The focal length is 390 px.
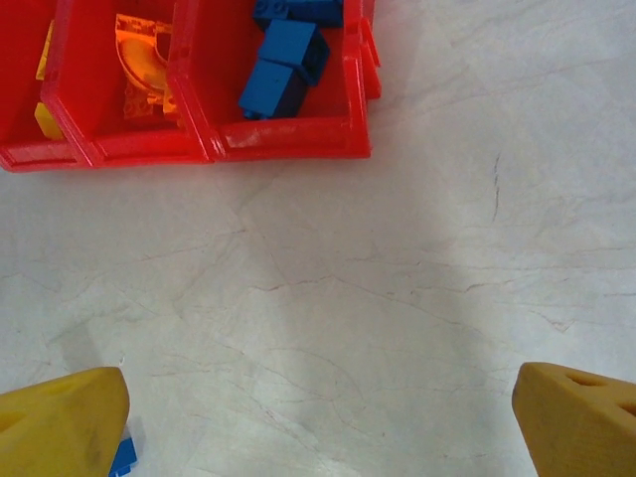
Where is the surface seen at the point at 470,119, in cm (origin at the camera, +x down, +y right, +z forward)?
(-8.1, 10.7, 26.3)

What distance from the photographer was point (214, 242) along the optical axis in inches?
12.62

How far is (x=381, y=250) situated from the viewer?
0.892 feet

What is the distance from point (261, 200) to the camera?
0.310 meters

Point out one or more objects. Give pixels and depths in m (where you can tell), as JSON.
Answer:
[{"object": "blue bricks", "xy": [289, 60], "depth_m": 0.275}, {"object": "loose blue lego", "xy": [122, 456]}]

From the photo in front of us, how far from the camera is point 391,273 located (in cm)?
26.8

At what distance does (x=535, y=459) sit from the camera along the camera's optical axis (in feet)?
0.286

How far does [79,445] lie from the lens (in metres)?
0.076

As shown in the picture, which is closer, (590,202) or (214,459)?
(590,202)

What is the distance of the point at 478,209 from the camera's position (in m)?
0.254

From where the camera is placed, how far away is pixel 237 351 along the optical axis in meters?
0.300

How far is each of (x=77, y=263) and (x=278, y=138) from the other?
24.6 centimetres

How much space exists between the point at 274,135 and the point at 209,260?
0.119 meters

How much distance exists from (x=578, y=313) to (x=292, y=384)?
7.44 inches

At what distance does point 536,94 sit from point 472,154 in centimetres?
5.4

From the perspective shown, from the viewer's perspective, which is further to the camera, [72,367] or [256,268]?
[72,367]

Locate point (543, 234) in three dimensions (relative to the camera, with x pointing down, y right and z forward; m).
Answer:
(-0.004, 0.141, 0.239)

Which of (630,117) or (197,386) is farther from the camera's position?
(197,386)
